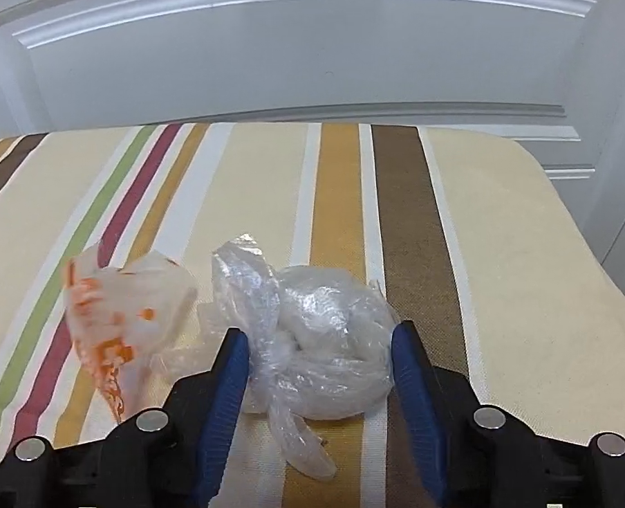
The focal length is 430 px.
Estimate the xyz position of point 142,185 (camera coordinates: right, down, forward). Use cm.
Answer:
(-10.2, -4.0, 23.6)

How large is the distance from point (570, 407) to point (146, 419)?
0.14 m

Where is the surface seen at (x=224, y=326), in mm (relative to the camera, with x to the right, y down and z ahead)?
(-28, 23, 134)

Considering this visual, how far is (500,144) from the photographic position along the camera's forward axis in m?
0.25

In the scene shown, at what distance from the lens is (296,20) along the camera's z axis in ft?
1.14

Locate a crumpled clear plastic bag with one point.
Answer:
[314,316]

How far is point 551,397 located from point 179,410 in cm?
13.0

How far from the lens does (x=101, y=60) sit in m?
0.35

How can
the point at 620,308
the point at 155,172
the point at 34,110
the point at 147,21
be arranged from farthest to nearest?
the point at 34,110 > the point at 147,21 > the point at 155,172 > the point at 620,308

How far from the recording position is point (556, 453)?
0.07 m

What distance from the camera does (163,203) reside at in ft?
0.73

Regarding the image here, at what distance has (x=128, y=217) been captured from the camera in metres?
0.22

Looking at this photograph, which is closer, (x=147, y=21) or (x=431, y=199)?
(x=431, y=199)

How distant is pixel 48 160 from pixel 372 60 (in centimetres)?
30.5

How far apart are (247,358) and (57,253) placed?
0.475 feet

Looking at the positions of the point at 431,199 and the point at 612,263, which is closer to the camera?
the point at 431,199

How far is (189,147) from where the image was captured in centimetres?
26.1

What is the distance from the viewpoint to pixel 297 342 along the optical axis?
0.440 feet
